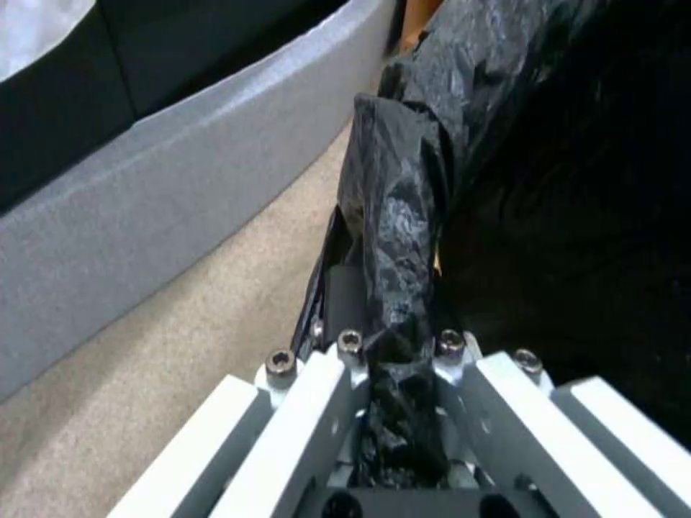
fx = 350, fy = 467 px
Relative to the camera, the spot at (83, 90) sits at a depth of 0.350 metres.
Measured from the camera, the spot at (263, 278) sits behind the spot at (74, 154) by 0.184 metres.
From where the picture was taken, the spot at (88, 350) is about 0.461 metres away.
